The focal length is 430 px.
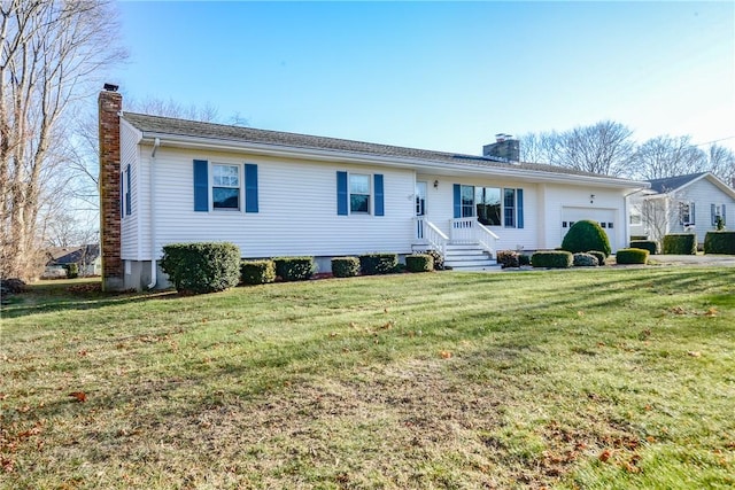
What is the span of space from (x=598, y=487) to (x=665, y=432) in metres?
0.82

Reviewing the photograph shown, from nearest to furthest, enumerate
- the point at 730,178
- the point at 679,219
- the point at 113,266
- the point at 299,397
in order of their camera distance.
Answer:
the point at 299,397 → the point at 113,266 → the point at 679,219 → the point at 730,178

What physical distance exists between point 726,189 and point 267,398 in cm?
3370

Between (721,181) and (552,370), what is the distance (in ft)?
102

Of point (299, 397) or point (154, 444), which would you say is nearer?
point (154, 444)

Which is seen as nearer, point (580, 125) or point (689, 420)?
point (689, 420)

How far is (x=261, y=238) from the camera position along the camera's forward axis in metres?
11.5

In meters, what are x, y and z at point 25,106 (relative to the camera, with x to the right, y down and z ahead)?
(-15.90, -6.47, 20.00)

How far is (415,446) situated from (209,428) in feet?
4.43

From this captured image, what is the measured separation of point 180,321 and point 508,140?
1667 centimetres

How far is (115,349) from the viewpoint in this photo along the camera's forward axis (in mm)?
4742

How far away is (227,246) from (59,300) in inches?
152

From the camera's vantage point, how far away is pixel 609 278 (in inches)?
348

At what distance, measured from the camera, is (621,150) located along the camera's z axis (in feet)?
134

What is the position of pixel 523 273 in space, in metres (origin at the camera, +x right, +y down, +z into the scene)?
(3.81, 0.70, 10.52)

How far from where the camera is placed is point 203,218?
423 inches

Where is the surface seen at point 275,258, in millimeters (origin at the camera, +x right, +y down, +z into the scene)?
(-2313, 345, 10750)

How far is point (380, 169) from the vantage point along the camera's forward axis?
525 inches

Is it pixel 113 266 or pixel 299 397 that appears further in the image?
pixel 113 266

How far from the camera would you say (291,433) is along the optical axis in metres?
2.73

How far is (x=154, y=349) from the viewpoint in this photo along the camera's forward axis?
15.3 feet

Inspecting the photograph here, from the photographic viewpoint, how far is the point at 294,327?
211 inches

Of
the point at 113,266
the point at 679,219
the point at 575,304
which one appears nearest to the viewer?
the point at 575,304
